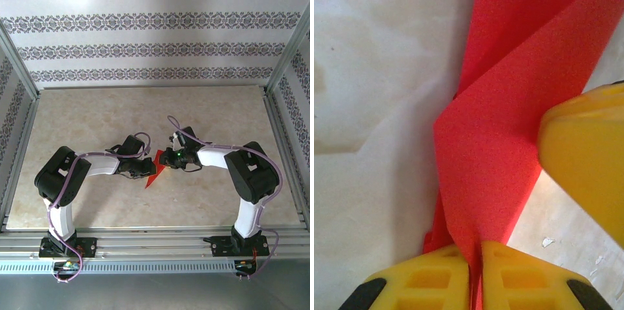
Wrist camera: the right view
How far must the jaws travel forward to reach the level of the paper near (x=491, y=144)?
0.007 m.
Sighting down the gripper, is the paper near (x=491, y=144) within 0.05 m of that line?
Yes.
